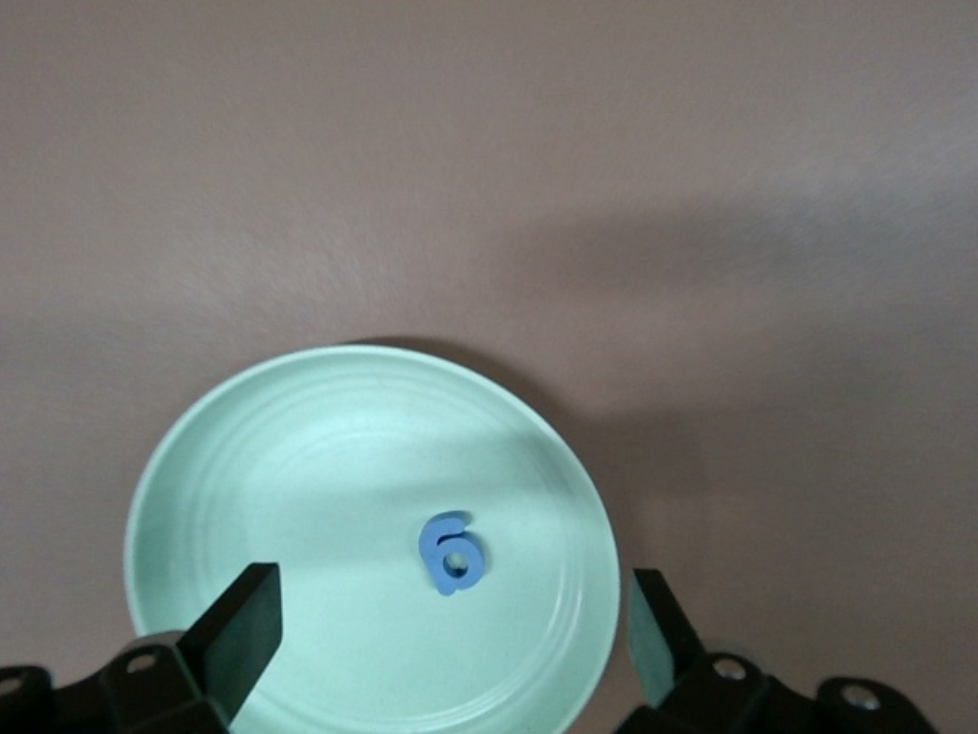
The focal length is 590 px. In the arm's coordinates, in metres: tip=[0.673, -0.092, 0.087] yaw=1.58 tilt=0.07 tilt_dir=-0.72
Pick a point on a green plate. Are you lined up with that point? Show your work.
Green plate: pixel (314, 465)
Spot straight below the gripper: (478, 493)
Gap right in the picture ≈ -0.069 m
Gap up in the picture ≈ 0.013 m
Picture right, in the arm's axes = (cos(yaw), sin(yaw)) = (cos(1.58), sin(1.58)) = (-0.009, 1.000)
Picture up, in the arm's axes = (-sin(yaw), cos(yaw)) = (-1.000, -0.009)
Move = gap right × picture right + gap up × picture up = -0.069 × (-0.009, 1.000) + 0.013 × (-1.000, -0.009) = (-0.012, -0.069) m
Goal = tip + move = (0.673, -0.092) + (-0.012, -0.069) = (0.661, -0.161) m
Length of the move = √((-0.012)² + (-0.069)²) = 0.070 m
Lined up (within 0.02 m)? 0.070 ≥ 0.02, so no
